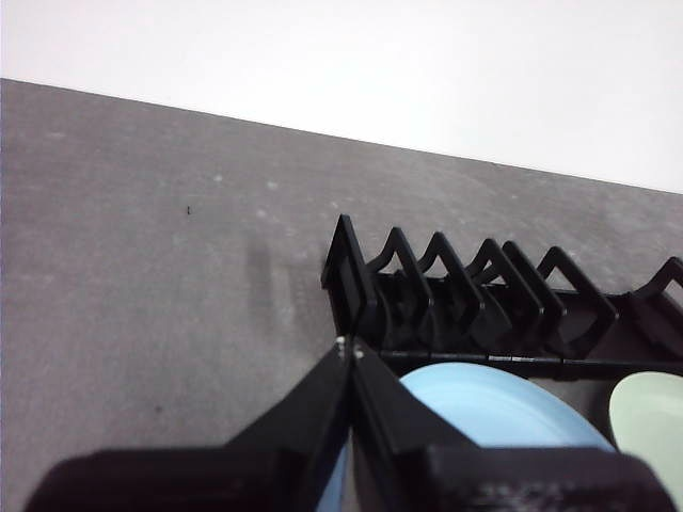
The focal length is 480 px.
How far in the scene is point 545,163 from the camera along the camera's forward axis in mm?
917

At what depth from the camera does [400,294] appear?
1.458 feet

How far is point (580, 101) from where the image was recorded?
852mm

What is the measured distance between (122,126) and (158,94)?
106 mm

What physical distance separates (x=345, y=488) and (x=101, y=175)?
408 mm

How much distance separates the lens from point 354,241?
1.324 ft

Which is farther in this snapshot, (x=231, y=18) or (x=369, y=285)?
(x=231, y=18)

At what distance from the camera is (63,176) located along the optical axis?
498mm

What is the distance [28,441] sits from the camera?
11.03 inches

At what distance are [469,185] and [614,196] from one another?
328 millimetres

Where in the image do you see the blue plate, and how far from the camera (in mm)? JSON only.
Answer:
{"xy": [486, 405], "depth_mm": 392}

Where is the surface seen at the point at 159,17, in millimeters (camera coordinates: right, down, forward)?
(-251, -316, 643)

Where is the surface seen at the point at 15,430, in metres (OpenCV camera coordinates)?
(-0.195, 0.101, 0.282)

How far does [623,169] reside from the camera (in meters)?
0.964

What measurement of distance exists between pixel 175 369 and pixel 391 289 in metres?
0.201

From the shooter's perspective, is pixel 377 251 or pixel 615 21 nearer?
pixel 377 251

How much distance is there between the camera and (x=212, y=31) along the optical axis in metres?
0.666

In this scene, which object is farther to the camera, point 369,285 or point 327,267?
point 327,267

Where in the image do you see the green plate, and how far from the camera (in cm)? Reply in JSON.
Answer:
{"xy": [648, 417], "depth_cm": 43.3}
